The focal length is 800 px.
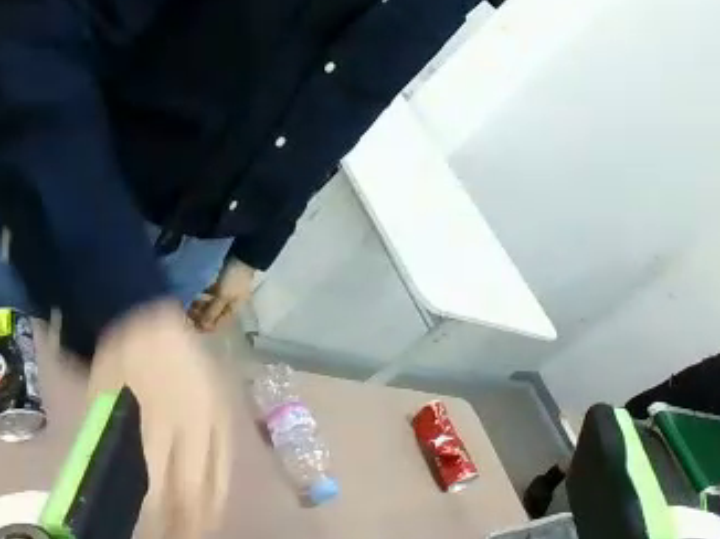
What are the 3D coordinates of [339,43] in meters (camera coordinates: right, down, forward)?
(-0.018, -0.212, 0.730)

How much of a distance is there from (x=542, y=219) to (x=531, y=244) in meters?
0.151

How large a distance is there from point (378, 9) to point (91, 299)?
0.381m

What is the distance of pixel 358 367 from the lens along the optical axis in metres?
2.965

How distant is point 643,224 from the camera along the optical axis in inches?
127.73

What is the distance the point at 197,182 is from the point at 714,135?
8.795 feet

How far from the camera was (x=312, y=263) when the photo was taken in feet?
8.351

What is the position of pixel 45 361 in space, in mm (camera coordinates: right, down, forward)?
(-308, 93, 745)

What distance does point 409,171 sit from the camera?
1.929 meters

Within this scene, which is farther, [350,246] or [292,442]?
[350,246]

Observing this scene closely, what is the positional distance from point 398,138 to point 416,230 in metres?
0.425

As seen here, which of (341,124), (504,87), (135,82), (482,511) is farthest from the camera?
(504,87)

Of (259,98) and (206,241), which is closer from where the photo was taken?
(259,98)

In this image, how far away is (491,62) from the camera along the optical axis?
7.723ft

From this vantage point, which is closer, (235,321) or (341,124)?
(341,124)

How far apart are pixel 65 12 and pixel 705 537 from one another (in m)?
0.552

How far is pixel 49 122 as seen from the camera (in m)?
0.528

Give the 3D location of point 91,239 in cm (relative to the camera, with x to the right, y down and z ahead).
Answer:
(-18.1, -1.9, 52.2)

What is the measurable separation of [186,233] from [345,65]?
271 mm

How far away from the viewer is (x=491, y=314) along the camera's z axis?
168.5 centimetres

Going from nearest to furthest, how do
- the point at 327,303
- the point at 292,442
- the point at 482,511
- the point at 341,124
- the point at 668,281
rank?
the point at 341,124 < the point at 292,442 < the point at 482,511 < the point at 327,303 < the point at 668,281

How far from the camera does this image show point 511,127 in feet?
8.202

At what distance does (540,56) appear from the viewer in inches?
89.77
